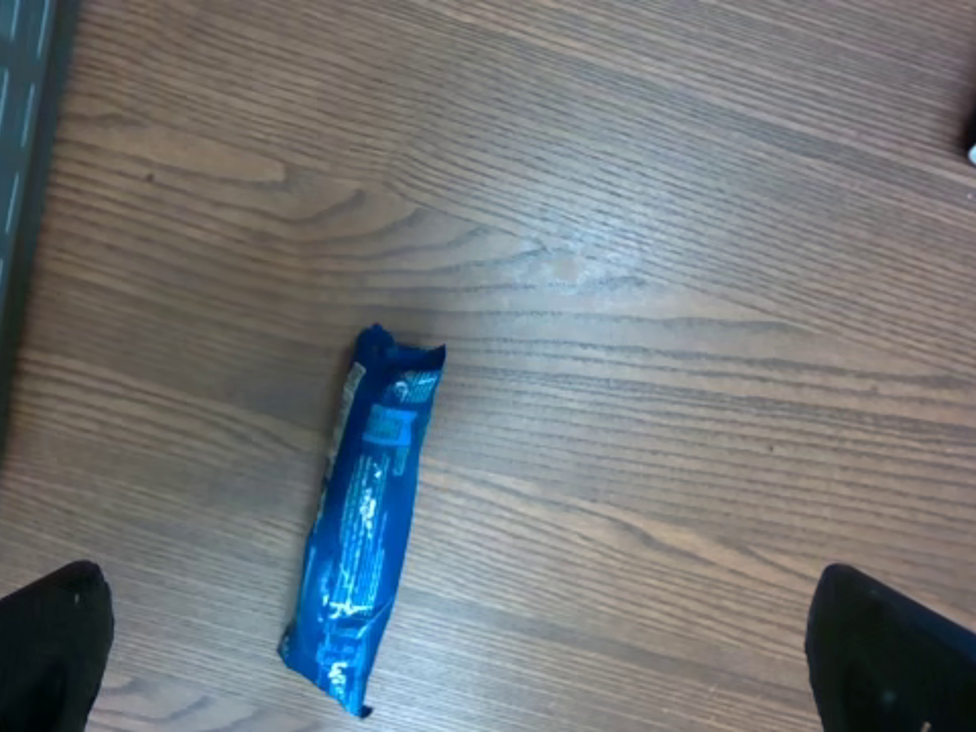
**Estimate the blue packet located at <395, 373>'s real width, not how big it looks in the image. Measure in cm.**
4.4 cm

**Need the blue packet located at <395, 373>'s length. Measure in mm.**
171 mm

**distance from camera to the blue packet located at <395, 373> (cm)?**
29.7 cm

